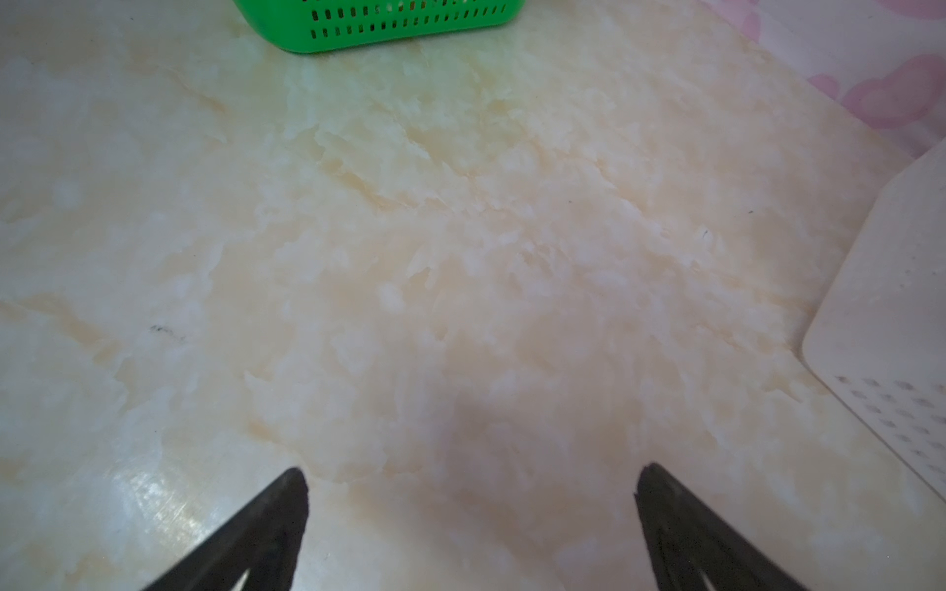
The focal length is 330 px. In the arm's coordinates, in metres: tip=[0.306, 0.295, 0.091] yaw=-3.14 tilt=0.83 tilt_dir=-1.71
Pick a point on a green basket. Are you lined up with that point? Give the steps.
Green basket: pixel (303, 25)
Where the gripper would land if it went straight down: (443, 459)
Gap right in the picture ≈ -0.090 m
Gap up in the picture ≈ 0.220 m
Picture right, in the arm's axes = (cos(yaw), sin(yaw)) = (cos(-3.14), sin(-3.14)) = (-1.000, -0.002)
Picture up, in the arm's axes = (-sin(yaw), cos(yaw)) = (0.002, -1.000)
Move = gap right · picture right + gap up · picture up = -0.090 · (-1.000, -0.002) + 0.220 · (0.002, -1.000) = (0.090, -0.220) m
New position = tip + move = (0.306, 0.295) + (0.090, -0.220) = (0.396, 0.075) m
Length of the move = √(0.090² + (-0.220)²) = 0.238 m
Lined up (within 0.02 m)? 0.238 ≥ 0.02, so no
